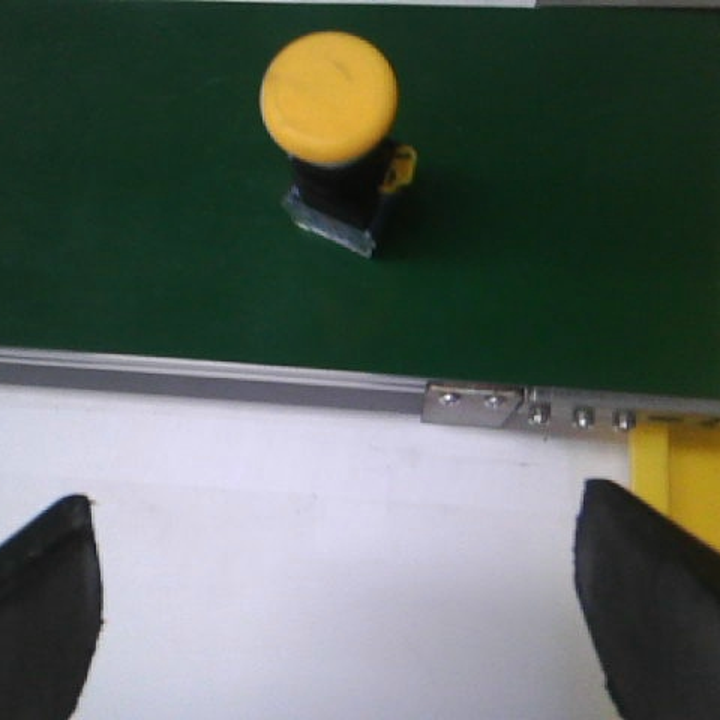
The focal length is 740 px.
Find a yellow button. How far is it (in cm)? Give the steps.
Position in the image: (327, 96)
Edge pixels: (261, 98), (396, 98)
Span in the image = 396 - 261 = 135 px
True span ≈ 3.6 cm
Distance = focal length * true span / span in the image = 740 * 3.6 / 135 = 19.7 cm
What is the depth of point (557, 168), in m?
0.273
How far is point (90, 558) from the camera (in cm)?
10.8
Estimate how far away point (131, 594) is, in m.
0.314
